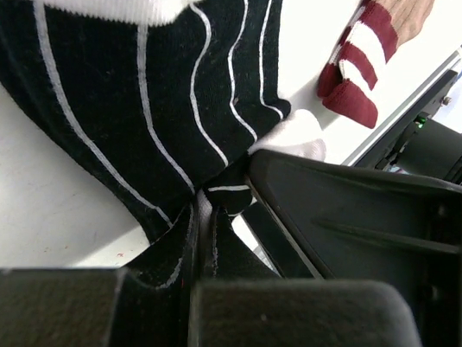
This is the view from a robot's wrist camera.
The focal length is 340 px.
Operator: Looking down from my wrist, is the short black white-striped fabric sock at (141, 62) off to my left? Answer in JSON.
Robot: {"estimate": true}
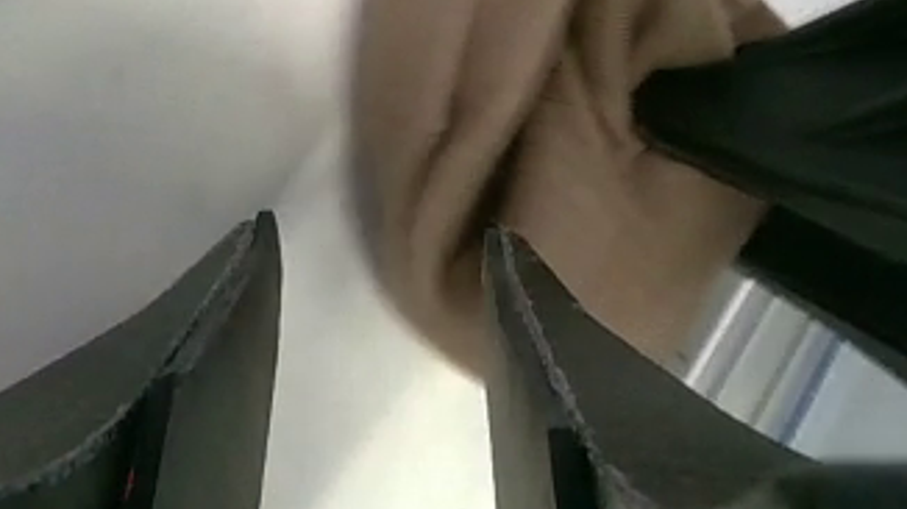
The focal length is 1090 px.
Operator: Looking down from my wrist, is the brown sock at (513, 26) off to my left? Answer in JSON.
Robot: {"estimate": false}
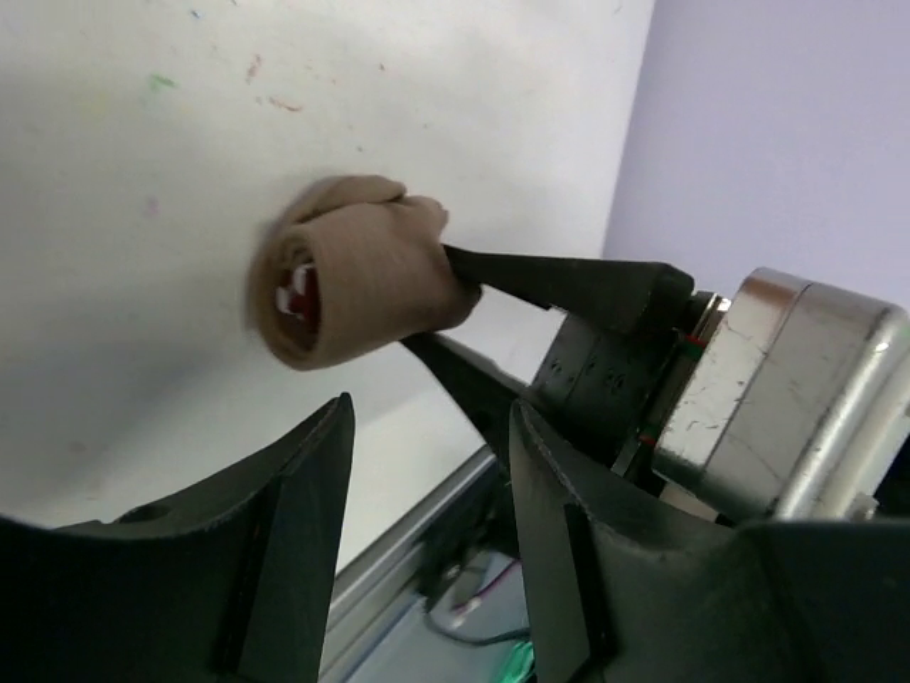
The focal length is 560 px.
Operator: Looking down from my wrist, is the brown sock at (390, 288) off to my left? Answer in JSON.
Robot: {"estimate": true}
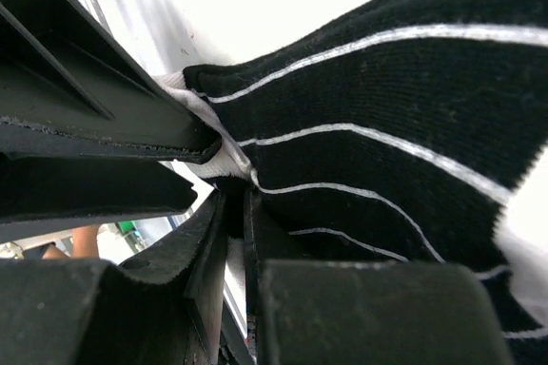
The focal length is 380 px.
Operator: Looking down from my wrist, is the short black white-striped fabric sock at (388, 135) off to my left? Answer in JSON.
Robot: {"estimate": false}
